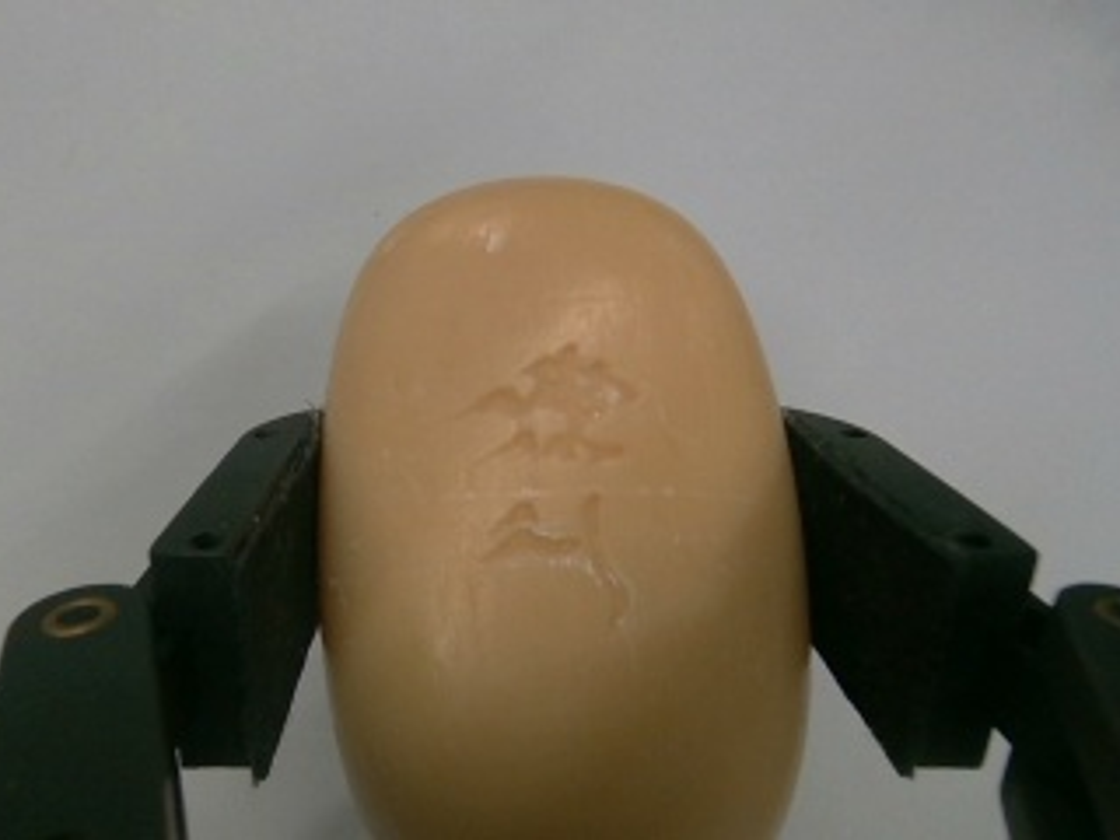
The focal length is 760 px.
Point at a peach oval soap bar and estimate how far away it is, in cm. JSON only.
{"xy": [565, 561], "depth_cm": 7.3}
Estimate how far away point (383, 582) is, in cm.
7.5
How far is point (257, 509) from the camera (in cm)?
7.3
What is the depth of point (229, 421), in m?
0.161
